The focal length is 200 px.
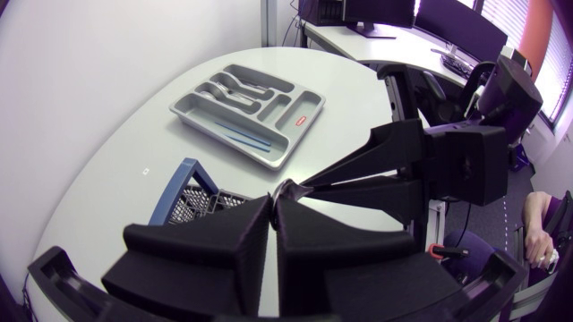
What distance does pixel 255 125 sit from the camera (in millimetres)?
486

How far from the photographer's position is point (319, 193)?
5.12 inches

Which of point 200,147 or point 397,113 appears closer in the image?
point 397,113

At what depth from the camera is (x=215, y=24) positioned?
0.800m

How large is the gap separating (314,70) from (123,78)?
70.1cm

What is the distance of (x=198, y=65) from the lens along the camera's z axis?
77.4 centimetres

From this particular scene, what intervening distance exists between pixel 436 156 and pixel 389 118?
0.517 metres

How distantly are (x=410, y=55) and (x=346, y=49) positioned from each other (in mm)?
477

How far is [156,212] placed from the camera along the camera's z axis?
0.155 meters

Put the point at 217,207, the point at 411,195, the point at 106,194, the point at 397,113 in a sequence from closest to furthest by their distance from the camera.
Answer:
the point at 411,195, the point at 397,113, the point at 217,207, the point at 106,194

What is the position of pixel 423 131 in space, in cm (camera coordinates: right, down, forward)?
(10.2, -1.0, 11.7)

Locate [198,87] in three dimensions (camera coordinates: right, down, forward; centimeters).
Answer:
(-24.2, -17.8, 56.6)

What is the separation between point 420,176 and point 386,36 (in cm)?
140.2

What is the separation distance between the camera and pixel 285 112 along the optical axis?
1.670 feet

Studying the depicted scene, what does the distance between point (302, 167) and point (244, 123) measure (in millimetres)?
180

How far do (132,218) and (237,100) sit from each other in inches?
16.63

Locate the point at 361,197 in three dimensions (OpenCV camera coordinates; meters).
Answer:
(0.054, 0.034, 0.122)

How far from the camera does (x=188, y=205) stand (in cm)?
26.4

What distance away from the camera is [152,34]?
54.2 centimetres

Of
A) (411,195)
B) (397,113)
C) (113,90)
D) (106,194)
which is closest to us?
(411,195)

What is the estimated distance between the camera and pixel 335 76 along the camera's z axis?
706mm

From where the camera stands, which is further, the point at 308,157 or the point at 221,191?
the point at 308,157

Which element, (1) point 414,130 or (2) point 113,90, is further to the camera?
(2) point 113,90
